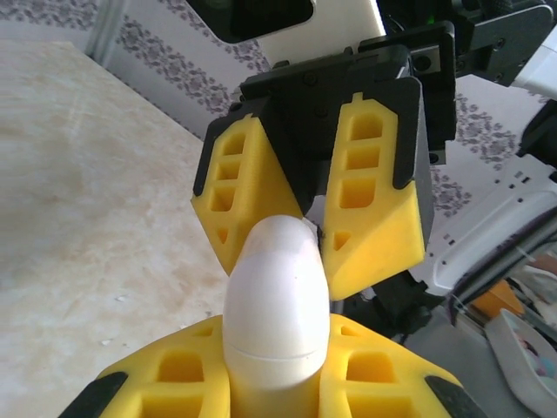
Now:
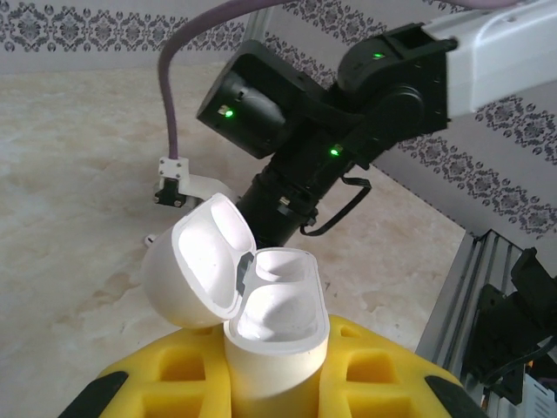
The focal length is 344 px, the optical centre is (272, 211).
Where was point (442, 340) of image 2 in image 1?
hidden
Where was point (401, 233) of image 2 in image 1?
hidden
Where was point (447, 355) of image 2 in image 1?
hidden
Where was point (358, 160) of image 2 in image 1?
moved
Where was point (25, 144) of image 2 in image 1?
out of view
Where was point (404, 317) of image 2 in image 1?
hidden
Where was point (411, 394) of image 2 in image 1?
on the gripper
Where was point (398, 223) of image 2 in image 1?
hidden
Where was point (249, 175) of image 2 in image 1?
[110, 189]
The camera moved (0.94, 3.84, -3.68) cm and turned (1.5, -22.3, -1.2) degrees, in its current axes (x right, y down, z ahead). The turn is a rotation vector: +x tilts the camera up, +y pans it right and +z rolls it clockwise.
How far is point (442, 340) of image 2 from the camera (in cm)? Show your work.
Match in image 1: hidden, so can't triangulate
Estimated depth ≈ 44.6 cm
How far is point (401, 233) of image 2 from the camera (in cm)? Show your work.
Match in image 1: hidden, so can't triangulate
Estimated depth ≈ 59.0 cm
